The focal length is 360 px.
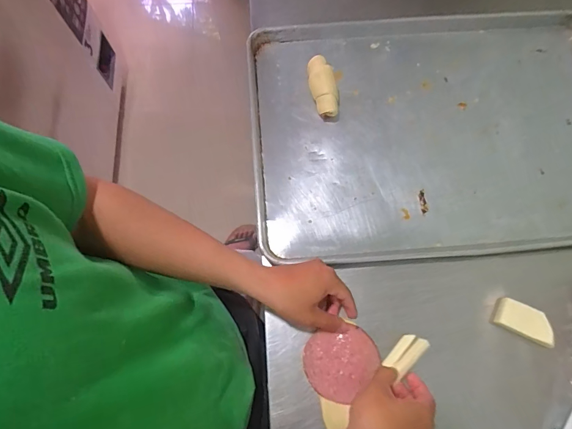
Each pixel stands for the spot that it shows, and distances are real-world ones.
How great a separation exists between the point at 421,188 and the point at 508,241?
145 mm

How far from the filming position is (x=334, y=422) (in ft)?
1.491

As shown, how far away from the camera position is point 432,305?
505 mm

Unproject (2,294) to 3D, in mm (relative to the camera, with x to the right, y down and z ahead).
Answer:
(-143, 41, 182)

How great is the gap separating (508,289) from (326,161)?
0.328 m

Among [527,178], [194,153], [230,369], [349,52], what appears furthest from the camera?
[194,153]

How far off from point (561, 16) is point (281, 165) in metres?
0.590

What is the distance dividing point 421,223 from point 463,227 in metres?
0.062

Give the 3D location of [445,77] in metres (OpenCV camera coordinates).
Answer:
(0.277, -0.238, 0.622)

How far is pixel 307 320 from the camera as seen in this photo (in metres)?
0.434

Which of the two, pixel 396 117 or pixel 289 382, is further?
pixel 396 117

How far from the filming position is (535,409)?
0.476m

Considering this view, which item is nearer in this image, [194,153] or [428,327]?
[428,327]

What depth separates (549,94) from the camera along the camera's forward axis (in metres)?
0.621

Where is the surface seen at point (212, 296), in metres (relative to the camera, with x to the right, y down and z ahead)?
(-0.103, 0.116, 0.507)

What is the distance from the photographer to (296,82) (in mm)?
611

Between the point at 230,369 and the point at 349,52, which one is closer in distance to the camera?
the point at 230,369

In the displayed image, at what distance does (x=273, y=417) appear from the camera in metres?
0.467

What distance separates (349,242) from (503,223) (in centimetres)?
23.7

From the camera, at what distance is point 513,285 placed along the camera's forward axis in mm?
525

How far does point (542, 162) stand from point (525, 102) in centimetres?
11.4

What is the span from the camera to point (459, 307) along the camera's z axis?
1.651 ft

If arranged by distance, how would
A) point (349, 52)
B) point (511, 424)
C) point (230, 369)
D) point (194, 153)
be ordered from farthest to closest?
point (194, 153)
point (349, 52)
point (511, 424)
point (230, 369)
